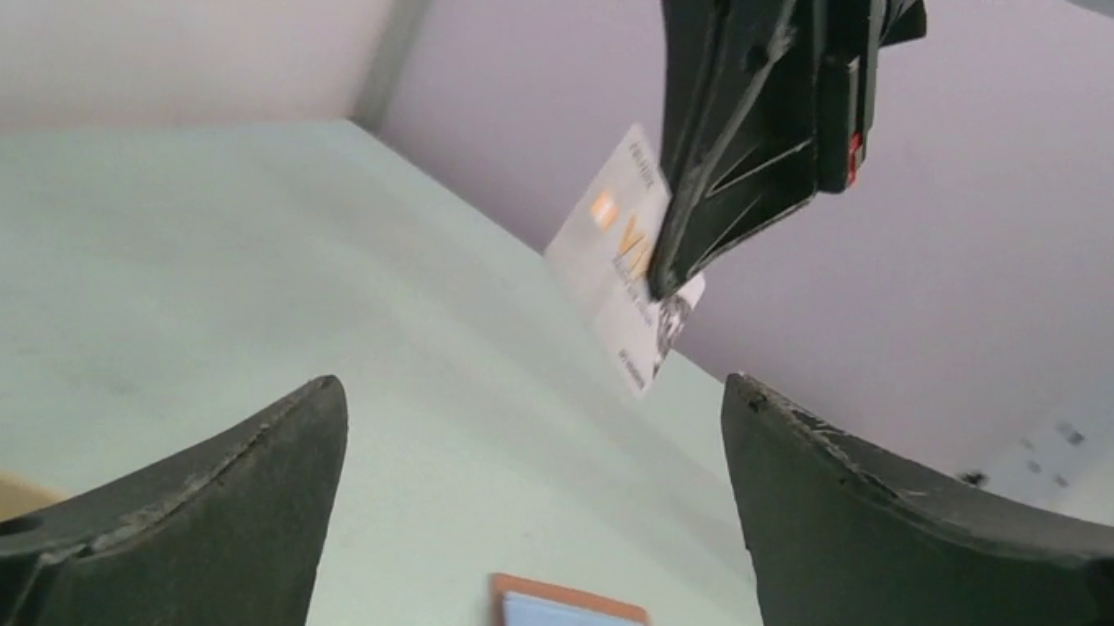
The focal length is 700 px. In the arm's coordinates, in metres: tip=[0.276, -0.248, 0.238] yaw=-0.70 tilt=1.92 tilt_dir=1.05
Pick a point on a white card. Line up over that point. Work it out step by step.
White card: pixel (596, 255)
Going straight down, the gripper lands: below the image
Offset right in the image ≈ 0.014 m
Offset up in the image ≈ 0.063 m
Image right, in the arm's axes = (cos(yaw), sin(yaw)) = (cos(-0.70), sin(-0.70)) = (0.765, -0.644)
Image up, in the arm's axes = (-sin(yaw), cos(yaw)) = (0.644, 0.765)
Move = offset right × image right + offset up × image up = 0.014 × (0.765, -0.644) + 0.063 × (0.644, 0.765) = (0.051, 0.039) m
New position = tip + move = (0.276, -0.248) + (0.051, 0.039) = (0.327, -0.209) m
Distance to move = √(0.051² + 0.039²) = 0.064 m
Lined up before the move (within 0.02 m)? 0.064 ≥ 0.02, so no
